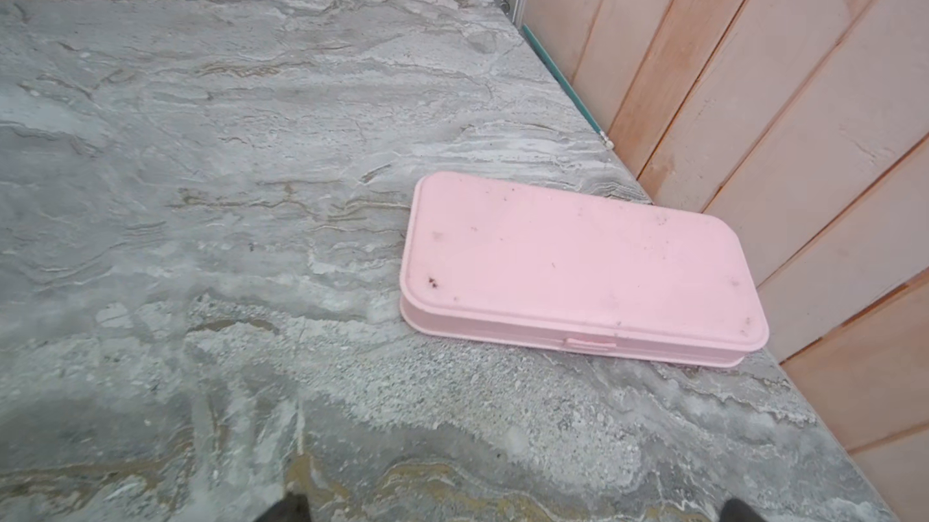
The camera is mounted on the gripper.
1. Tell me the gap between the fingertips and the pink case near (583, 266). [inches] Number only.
6.4
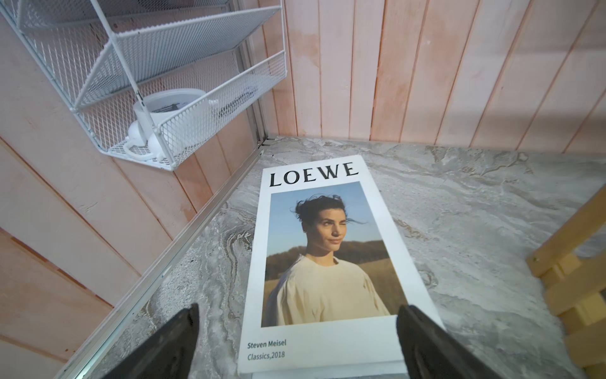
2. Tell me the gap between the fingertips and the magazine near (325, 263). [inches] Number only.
5.3
